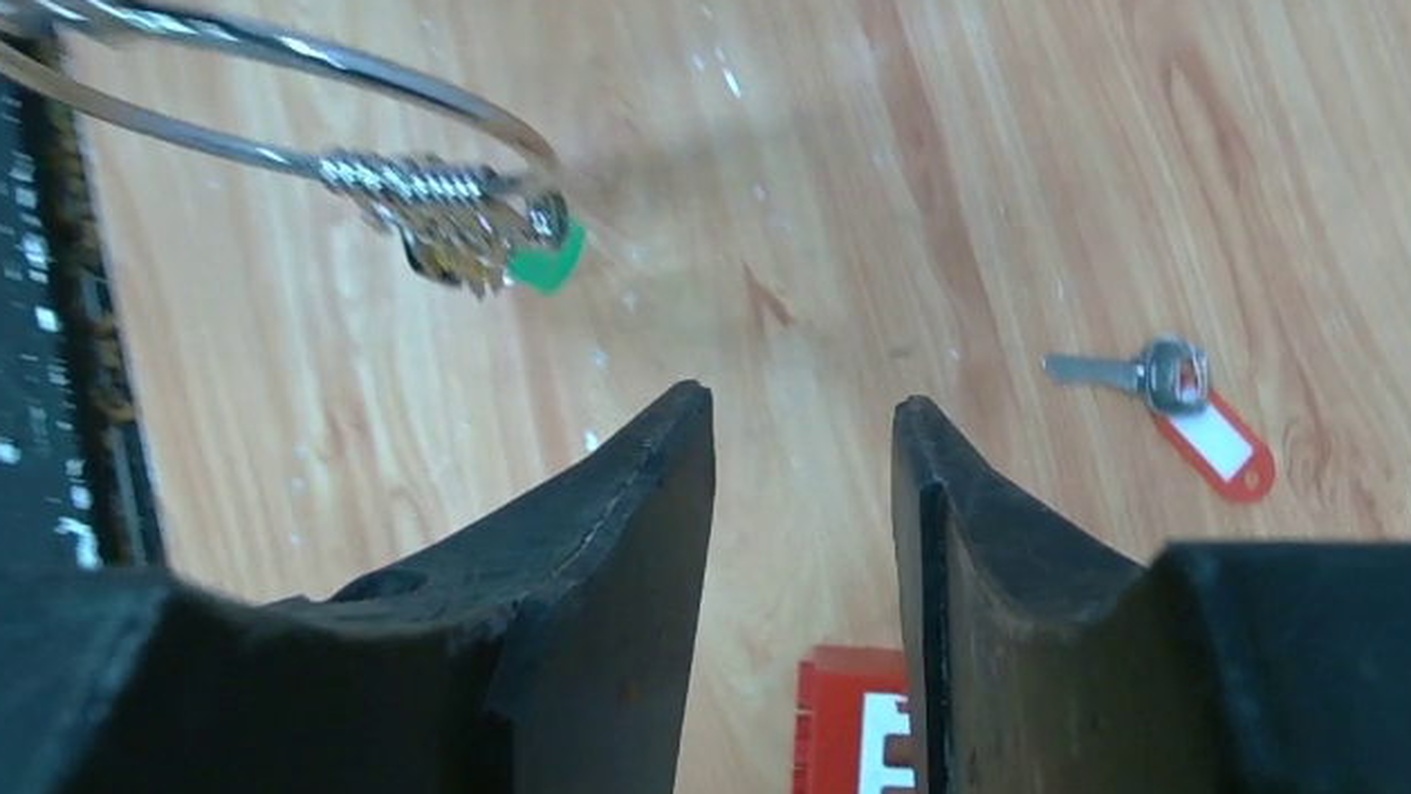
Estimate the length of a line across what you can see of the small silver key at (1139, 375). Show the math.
Physical size ≈ 5.1 cm
Edge pixels: (1050, 375), (1207, 375)
Apparent size = 1207 − 1050 = 157 px
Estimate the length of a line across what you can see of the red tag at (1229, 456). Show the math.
Physical size ≈ 3.5 cm
Edge pixels: (1193, 416), (1265, 495)
Apparent size = √((1265 − 1193)² + (495 − 416)²) = 107 px
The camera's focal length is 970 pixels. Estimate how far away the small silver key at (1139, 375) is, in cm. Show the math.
Depth = focal length × physical size ÷ apparent size = 970 × 5.1 ÷ 157 = 31.5 cm
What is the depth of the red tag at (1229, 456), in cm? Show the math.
Depth = focal length × physical size ÷ apparent size = 970 × 3.5 ÷ 107 = 31.7 cm
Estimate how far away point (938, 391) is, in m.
0.312
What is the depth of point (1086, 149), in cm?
32.2
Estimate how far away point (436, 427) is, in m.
0.307
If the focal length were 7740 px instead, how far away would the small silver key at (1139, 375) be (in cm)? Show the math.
Depth = focal length × physical size ÷ apparent size = 7740 × 5.1 ÷ 157 = 251.4 cm
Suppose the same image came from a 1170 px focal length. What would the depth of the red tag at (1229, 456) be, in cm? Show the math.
Depth = focal length × physical size ÷ apparent size = 1170 × 3.5 ÷ 107 = 38.3 cm
